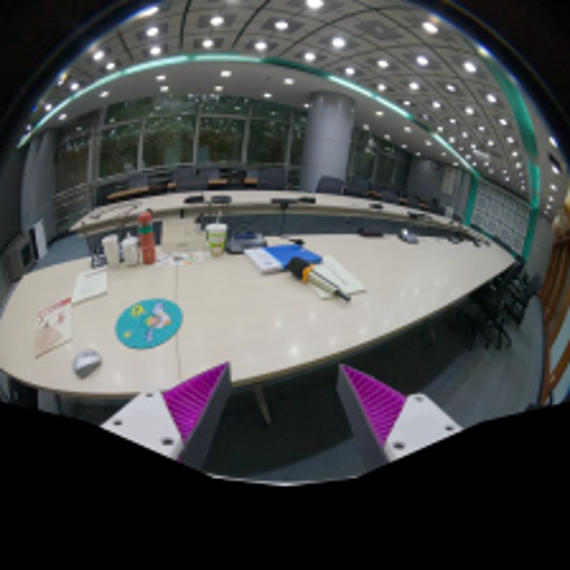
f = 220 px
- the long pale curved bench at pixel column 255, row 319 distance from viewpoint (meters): 0.63
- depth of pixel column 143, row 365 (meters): 0.43
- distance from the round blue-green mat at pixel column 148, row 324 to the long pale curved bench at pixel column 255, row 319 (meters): 0.32
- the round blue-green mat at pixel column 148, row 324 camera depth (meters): 0.54
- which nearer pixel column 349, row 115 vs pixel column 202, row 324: pixel column 202, row 324
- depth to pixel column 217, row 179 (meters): 4.00
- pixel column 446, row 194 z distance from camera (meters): 6.88
